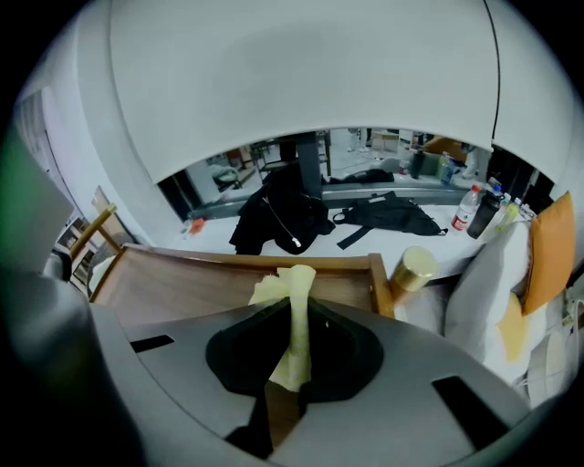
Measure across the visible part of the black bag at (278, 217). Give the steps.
True size ~ 37.9 cm
Endpoints: (235, 247), (309, 197)
Size in pixels = sqrt((309 - 235)**2 + (247 - 197)**2) = 89 px
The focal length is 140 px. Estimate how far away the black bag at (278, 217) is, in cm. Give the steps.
Depth = focal length * true size / size in pixels = 140 * 37.9 / 89 = 59.6 cm
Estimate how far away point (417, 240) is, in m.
0.43
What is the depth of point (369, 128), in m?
0.34
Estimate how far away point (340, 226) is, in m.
0.56
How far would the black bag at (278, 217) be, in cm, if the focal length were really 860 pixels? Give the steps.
Depth = focal length * true size / size in pixels = 860 * 37.9 / 89 = 366.2 cm
